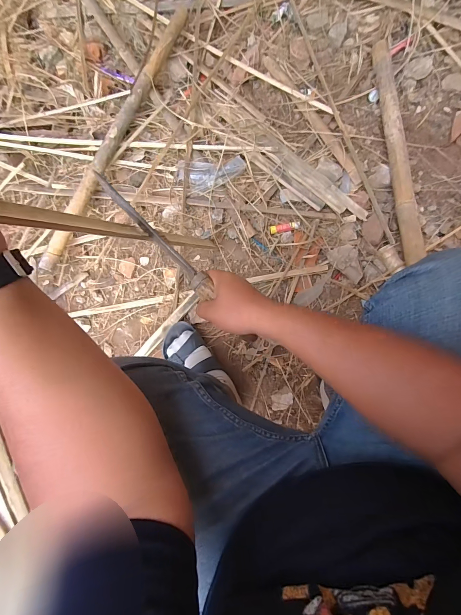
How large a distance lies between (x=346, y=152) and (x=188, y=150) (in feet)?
1.301

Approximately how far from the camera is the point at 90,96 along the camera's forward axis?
767 millimetres

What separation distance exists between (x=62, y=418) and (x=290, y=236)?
0.650m

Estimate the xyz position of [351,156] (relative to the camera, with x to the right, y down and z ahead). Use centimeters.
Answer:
(29.9, -37.2, 70.8)

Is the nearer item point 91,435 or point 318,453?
point 91,435

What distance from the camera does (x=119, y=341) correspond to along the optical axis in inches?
29.83

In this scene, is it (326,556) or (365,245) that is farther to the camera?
(365,245)

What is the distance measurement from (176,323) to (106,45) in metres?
0.794

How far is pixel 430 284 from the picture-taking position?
0.318m

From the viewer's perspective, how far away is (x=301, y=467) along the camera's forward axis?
0.357 m

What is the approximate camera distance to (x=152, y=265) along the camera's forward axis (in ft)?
2.519

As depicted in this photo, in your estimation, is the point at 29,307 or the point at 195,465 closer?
the point at 29,307

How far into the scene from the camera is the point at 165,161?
754 mm

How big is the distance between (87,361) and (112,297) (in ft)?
1.930

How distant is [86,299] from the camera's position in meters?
0.778

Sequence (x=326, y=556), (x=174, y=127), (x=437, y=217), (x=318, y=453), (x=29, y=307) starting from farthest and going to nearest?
(x=174, y=127) > (x=437, y=217) > (x=318, y=453) > (x=326, y=556) > (x=29, y=307)

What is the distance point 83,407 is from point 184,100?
833 mm

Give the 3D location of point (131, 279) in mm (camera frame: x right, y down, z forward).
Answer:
(-264, -75, 768)

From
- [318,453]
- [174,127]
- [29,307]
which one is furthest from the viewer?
[174,127]

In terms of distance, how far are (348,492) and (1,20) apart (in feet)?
4.361

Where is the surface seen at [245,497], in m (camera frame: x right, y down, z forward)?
(0.017, 0.219, 0.332)

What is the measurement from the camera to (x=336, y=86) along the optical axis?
771 mm

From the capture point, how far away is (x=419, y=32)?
2.300 feet
